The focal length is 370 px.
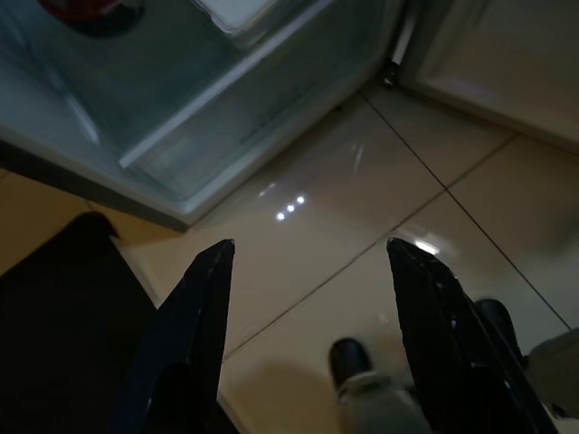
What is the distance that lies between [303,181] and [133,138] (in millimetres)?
347

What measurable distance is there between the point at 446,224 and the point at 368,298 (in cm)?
20.3

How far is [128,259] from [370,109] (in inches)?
22.57

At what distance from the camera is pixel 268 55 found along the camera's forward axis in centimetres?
46.2

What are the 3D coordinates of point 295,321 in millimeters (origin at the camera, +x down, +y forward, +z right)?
(199, 695, 5)

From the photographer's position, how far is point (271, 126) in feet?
2.151

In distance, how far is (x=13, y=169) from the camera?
1.073 feet

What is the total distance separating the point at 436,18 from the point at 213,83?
331mm

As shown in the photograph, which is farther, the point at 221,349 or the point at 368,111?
the point at 368,111

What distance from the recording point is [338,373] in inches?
25.12

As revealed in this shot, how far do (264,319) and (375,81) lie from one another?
0.523 metres

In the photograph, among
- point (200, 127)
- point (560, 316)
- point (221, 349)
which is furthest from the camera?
point (560, 316)

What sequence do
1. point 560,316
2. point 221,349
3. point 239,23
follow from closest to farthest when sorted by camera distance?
point 221,349, point 239,23, point 560,316

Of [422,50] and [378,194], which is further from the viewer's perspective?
[378,194]

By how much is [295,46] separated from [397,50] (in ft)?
0.928

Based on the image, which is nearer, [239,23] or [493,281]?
[239,23]

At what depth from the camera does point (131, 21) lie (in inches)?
17.96

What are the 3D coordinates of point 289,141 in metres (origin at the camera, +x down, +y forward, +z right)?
(-0.143, 0.711, -0.005)

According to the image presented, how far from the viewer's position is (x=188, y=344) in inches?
2.69

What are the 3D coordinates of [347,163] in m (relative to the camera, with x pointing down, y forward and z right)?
(-0.104, 0.732, 0.109)

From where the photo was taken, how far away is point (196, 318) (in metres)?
0.073

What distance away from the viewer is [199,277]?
3.35 inches

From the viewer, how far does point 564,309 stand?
2.142 feet
